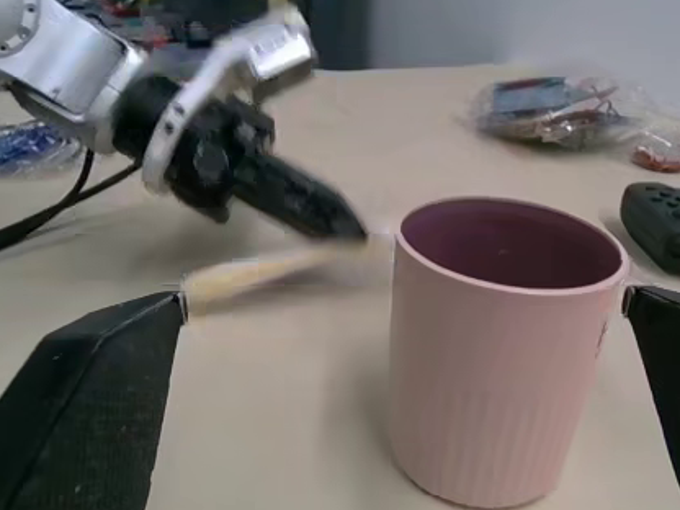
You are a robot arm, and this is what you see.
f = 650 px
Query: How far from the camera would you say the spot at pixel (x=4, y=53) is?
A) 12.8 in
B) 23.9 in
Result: A)
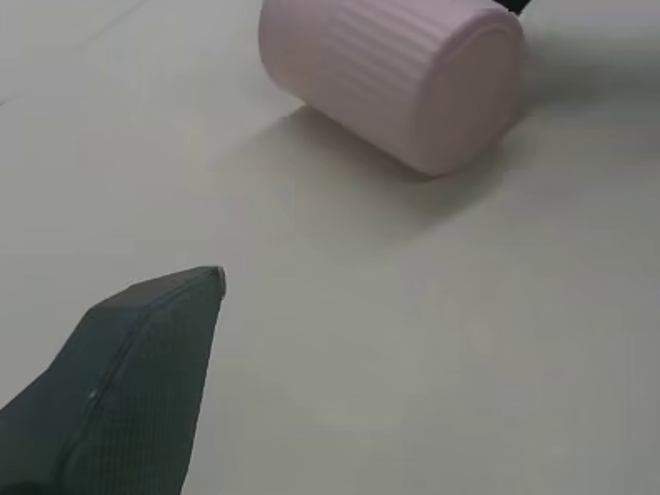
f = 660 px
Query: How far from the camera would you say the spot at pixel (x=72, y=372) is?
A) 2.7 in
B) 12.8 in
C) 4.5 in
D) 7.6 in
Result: A)
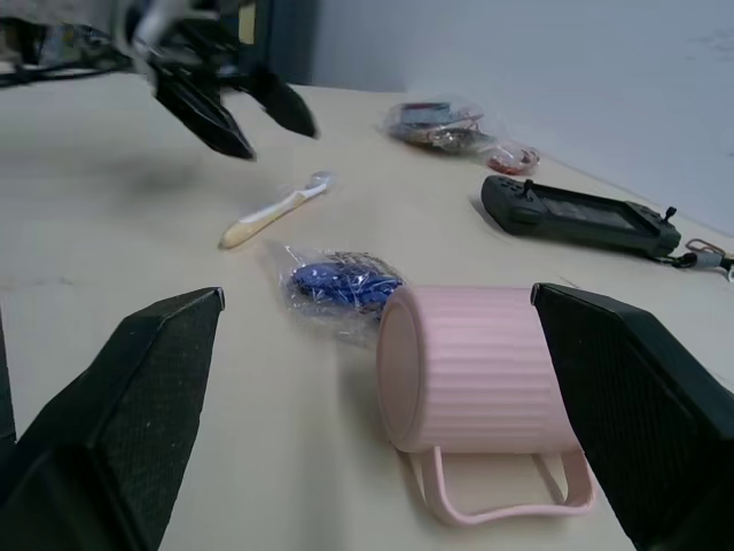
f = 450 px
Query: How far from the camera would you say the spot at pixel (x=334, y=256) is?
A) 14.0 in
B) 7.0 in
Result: A)
